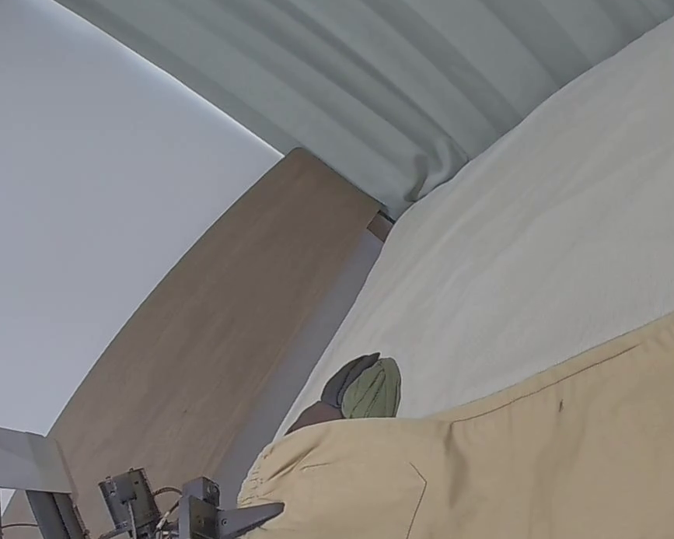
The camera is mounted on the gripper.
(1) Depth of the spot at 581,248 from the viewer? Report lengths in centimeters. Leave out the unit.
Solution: 39.7
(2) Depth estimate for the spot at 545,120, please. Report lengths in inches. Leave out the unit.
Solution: 35.1
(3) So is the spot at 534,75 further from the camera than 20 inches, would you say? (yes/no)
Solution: yes
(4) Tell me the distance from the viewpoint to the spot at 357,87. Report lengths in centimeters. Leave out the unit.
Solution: 131.0
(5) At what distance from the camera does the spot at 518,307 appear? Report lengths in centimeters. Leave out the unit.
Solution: 42.7
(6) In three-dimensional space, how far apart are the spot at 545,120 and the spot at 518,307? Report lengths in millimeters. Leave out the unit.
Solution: 681
